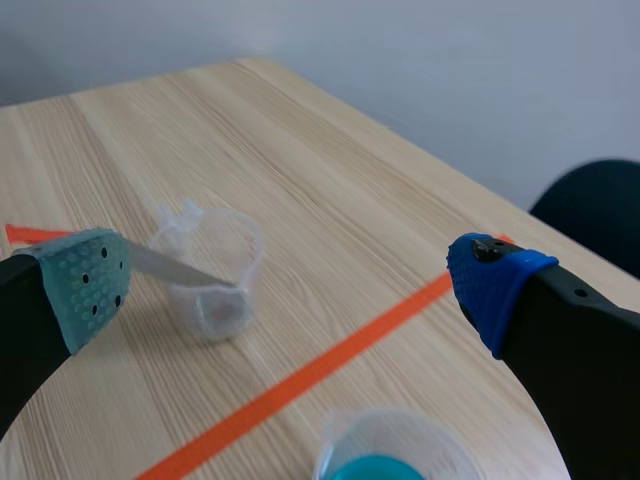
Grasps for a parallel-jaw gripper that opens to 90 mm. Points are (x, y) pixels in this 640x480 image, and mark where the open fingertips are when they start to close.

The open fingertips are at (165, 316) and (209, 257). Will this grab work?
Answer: Yes

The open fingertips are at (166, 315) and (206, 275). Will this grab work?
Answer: Yes

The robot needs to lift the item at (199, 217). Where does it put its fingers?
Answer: [[162, 319], [213, 248]]

